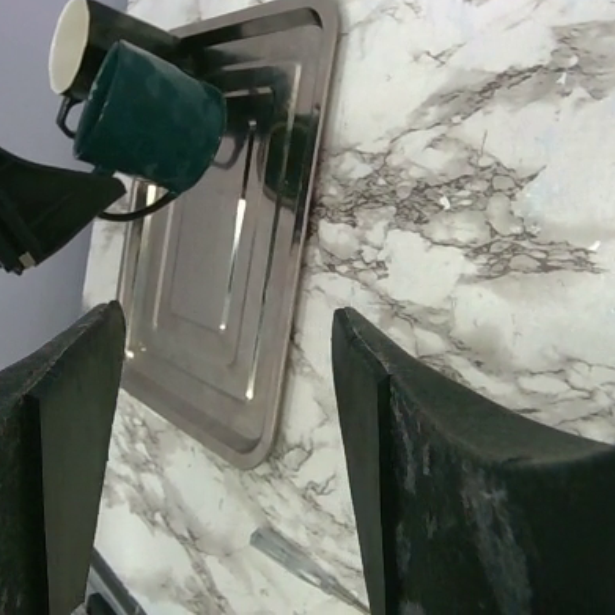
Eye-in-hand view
Operator: After spinning the image a full circle, would the dark green mug lie left or right of centre?
Robot: left
Operator: Turning the photo 90 degrees so its left edge becomes the bottom, would the dark green mug be below or above the gripper?
Robot: below
Operator: Right or left: which direction should I push the metal tray at pixel (209,268) to close its gap with the photo's centre line?
Robot: right
